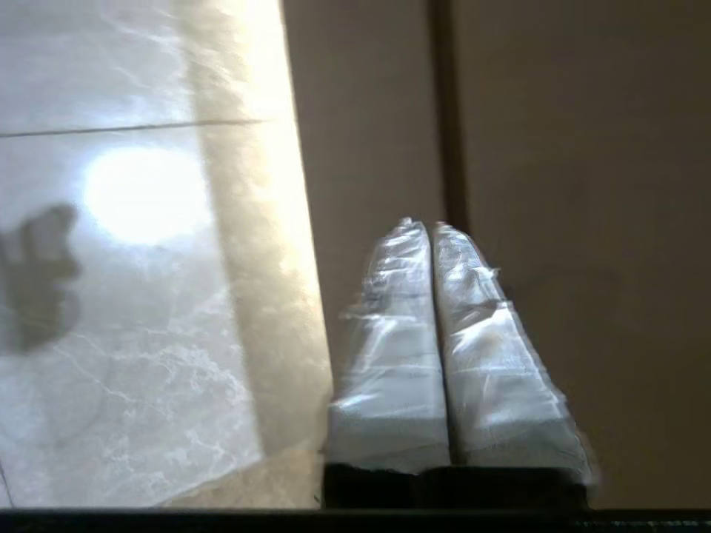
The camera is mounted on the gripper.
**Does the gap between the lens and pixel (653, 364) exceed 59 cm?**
No.

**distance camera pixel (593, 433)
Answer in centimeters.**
30.3

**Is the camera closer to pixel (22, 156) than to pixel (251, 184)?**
Yes.

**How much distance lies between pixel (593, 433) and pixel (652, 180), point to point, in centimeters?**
17.0

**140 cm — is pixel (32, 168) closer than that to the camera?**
Yes.

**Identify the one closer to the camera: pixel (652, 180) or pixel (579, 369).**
pixel (652, 180)

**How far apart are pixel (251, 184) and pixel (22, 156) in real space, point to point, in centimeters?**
30.3

